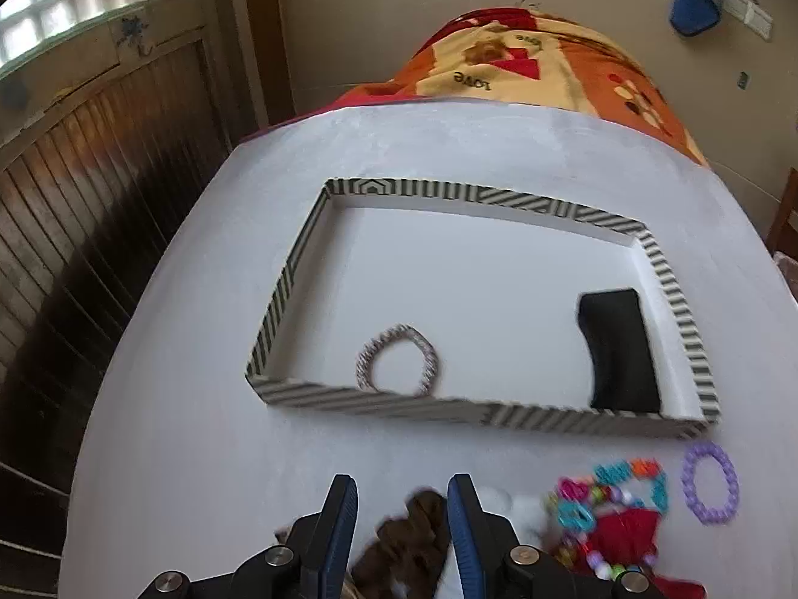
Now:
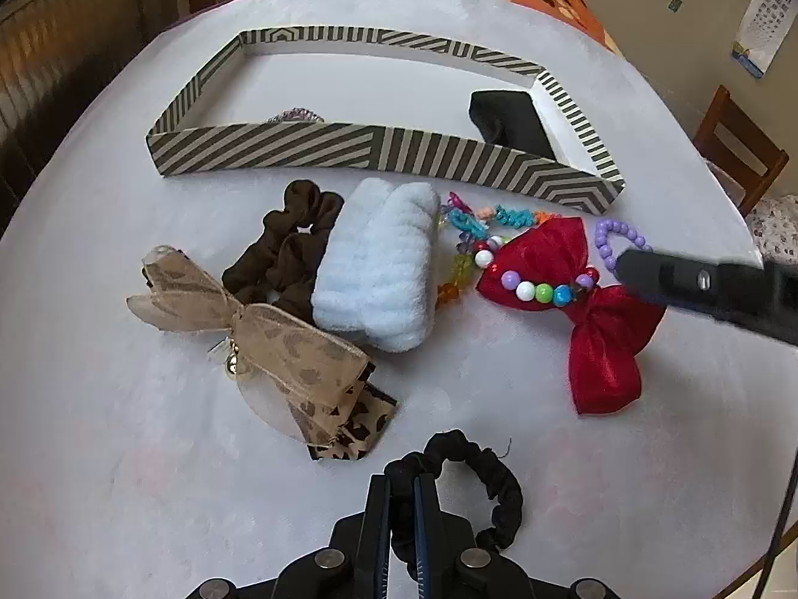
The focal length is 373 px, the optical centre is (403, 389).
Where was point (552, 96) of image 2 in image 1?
[654, 268]
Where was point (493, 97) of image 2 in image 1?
[601, 302]
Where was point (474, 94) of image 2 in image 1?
[582, 297]
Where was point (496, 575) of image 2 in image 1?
on the gripper
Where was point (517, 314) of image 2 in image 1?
hidden
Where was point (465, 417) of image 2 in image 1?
out of view
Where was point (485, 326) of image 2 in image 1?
out of view
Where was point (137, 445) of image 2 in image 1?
out of view
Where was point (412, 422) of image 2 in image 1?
out of view
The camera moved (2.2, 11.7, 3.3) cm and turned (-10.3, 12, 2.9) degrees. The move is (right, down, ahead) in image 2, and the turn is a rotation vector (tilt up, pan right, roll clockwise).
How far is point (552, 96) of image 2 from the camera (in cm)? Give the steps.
Match in image 1: (654, 268)
Lens distortion: too large to triangulate
Depth ≈ 27.0 cm
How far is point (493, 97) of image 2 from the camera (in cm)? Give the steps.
Match in image 1: (601, 302)
Lens distortion: too large to triangulate
Depth ≈ 22.4 cm
